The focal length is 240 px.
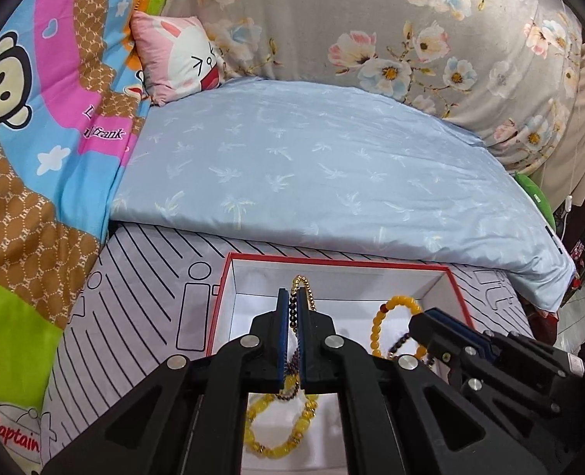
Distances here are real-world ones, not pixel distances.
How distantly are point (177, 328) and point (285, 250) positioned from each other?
5.91 inches

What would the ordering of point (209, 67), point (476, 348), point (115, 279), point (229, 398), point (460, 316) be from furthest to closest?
1. point (209, 67)
2. point (115, 279)
3. point (460, 316)
4. point (476, 348)
5. point (229, 398)

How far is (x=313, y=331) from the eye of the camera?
3.32 inches

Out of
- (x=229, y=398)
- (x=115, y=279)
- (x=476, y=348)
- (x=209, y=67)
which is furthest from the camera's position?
(x=209, y=67)

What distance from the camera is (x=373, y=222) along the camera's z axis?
0.298 m

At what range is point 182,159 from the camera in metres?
0.344

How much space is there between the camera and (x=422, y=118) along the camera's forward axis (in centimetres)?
79.0

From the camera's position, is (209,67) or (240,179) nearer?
(240,179)

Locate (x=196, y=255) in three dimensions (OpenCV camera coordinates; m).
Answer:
(-0.113, 0.021, 0.265)

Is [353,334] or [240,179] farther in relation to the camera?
[240,179]

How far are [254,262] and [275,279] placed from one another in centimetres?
3.0

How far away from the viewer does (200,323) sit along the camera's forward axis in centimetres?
21.1

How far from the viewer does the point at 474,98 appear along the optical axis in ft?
2.244

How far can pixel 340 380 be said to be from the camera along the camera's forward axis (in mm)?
65

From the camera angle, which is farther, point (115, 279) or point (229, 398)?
point (115, 279)

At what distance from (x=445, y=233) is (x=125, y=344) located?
1.403 ft

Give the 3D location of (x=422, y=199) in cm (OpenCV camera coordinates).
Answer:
(22.3, -6.5, 36.3)

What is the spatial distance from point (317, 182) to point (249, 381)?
0.312m

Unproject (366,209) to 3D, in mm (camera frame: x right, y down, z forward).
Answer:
(103, -39, 318)

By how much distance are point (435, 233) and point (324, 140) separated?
288 mm

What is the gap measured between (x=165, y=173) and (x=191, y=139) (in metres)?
0.123

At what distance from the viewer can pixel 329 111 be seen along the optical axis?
0.627 m

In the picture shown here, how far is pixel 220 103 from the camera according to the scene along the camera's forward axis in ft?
1.866
